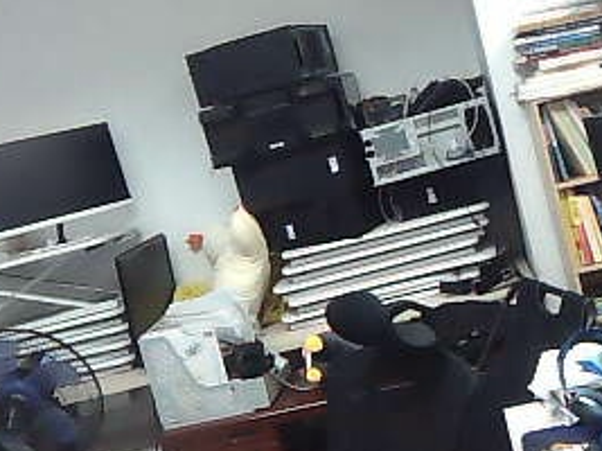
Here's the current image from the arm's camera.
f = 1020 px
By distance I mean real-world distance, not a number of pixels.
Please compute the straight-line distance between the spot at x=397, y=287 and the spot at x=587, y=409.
1.73 metres
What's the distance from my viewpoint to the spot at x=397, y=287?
3.61 metres
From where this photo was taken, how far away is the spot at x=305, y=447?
3.04 metres
